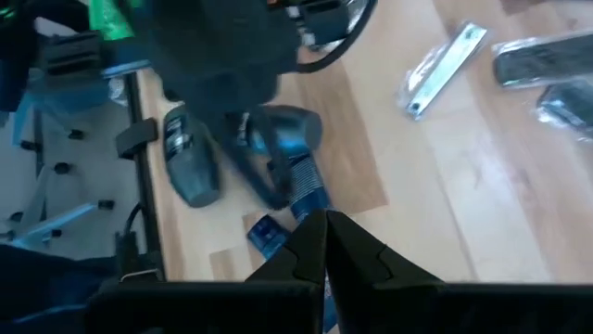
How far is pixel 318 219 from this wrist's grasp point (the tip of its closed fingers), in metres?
0.02

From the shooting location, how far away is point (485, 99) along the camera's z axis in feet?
0.76

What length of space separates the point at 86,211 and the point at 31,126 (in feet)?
2.49

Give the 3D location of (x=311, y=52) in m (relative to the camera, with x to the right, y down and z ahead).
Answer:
(0.014, -0.111, 0.289)

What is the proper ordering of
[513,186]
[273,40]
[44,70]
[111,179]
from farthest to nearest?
[111,179] → [513,186] → [44,70] → [273,40]

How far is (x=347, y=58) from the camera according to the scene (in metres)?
0.28

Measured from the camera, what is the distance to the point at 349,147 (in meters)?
0.26

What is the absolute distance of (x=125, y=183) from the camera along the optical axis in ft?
4.62

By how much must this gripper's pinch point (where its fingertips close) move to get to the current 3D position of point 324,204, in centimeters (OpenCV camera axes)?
(1.2, 1.1, 13.5)

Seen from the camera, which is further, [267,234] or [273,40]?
[267,234]

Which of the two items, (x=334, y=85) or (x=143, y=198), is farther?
(x=143, y=198)

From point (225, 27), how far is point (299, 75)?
0.563 feet

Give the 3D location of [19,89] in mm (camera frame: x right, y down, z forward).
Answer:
(-1139, -324, 1227)

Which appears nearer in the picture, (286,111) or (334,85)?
(286,111)

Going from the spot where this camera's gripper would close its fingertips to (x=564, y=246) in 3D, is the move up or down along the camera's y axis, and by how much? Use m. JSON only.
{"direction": "down", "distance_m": 0.034}

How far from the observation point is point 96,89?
0.16 meters

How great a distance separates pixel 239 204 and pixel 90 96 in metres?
0.16

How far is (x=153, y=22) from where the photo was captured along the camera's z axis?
12.4 cm

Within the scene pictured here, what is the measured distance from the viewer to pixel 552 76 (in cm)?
21.9

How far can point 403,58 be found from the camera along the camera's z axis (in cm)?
25.9

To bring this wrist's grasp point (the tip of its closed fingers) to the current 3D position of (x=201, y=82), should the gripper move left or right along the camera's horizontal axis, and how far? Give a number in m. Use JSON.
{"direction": "left", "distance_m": 0.050}

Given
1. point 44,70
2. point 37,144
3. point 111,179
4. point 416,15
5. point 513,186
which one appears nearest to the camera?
point 44,70

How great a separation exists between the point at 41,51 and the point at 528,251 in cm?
32.5

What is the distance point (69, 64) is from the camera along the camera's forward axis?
15.3cm

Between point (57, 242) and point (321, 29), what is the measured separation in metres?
1.85

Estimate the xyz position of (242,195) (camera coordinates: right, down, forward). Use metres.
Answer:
(-0.053, 0.026, 0.290)

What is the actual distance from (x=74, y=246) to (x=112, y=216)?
0.906ft
